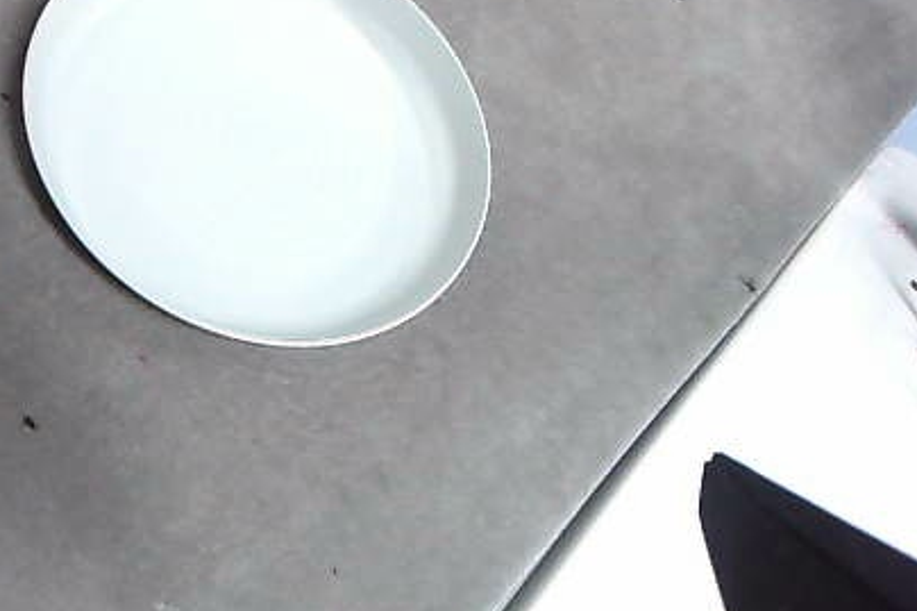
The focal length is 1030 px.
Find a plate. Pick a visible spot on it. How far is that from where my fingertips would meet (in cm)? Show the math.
Where the fingertips would meet: at (331, 487), depth ≈ 12.3 cm
Plate: at (257, 135), depth ≈ 41.0 cm
Ahead = object depth - fingertip depth = 41.0 - 12.3 = 28.7 cm
Right of the fingertips ≈ -2.7 cm
Down from the fingertips ≈ -7.1 cm
Straight-line distance = √(ahead² + right² + down²) = √(28.7² + (-2.7)² + (-7.1)²) = 29.7 cm
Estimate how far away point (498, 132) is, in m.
0.460
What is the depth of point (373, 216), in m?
0.413
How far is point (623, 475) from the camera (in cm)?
40.9
